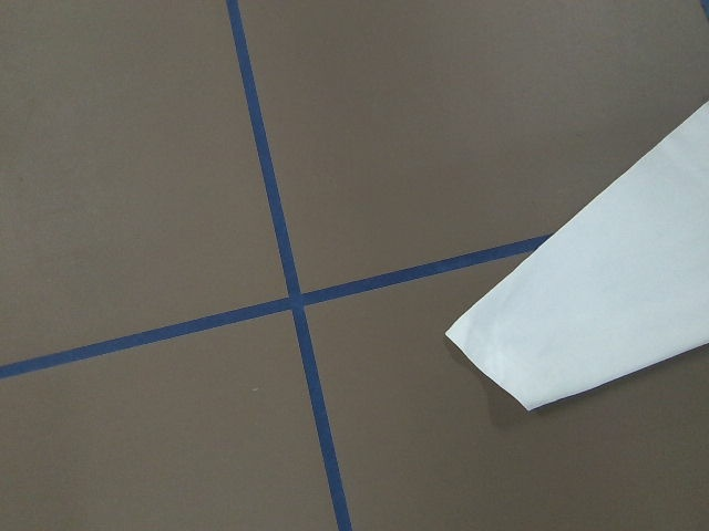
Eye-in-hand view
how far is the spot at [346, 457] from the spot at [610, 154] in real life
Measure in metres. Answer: about 0.32 m
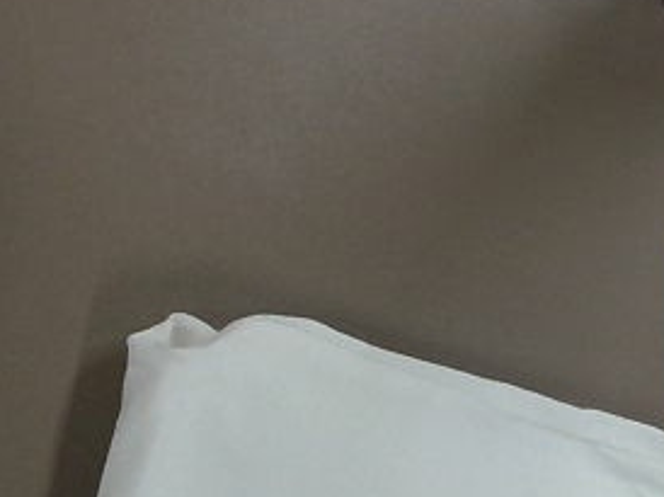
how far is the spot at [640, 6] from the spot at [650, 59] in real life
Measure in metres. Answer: about 0.02 m
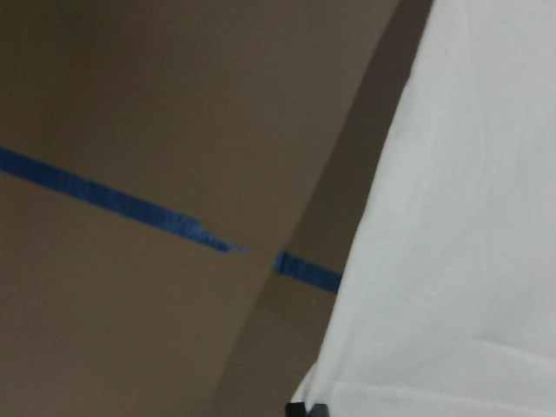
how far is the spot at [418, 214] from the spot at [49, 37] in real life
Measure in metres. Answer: about 0.18 m
